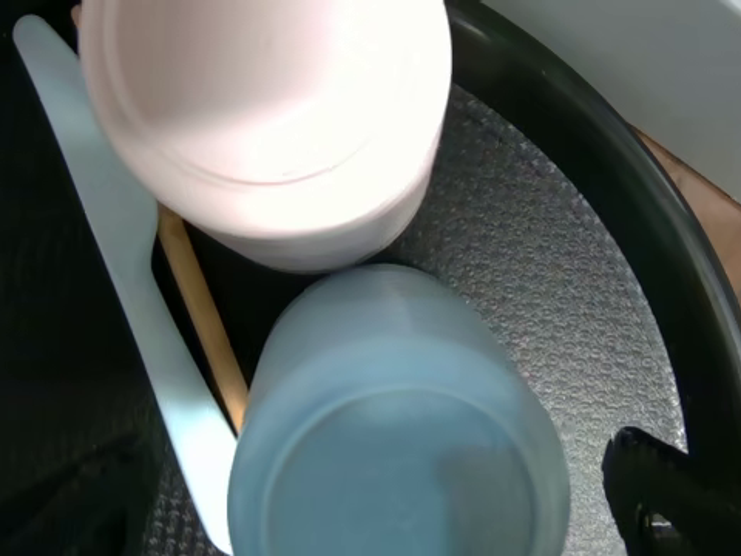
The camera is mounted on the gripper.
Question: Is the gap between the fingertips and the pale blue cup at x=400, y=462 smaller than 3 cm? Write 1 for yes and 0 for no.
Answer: 1

